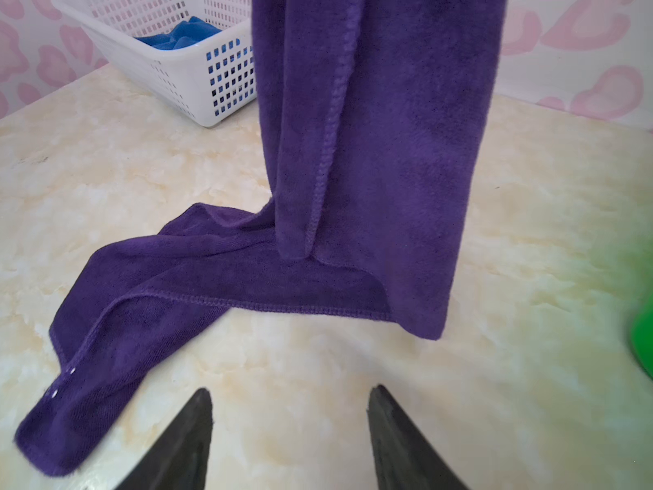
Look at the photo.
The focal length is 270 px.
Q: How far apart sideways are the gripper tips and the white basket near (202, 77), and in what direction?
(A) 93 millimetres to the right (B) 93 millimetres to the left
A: B
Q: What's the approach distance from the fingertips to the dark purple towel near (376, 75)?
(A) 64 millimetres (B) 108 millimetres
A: A
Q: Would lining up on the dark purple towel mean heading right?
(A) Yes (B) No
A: A
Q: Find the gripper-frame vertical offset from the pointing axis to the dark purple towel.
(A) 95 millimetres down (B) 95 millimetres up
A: B
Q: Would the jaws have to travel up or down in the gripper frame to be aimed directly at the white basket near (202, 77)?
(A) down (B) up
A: B
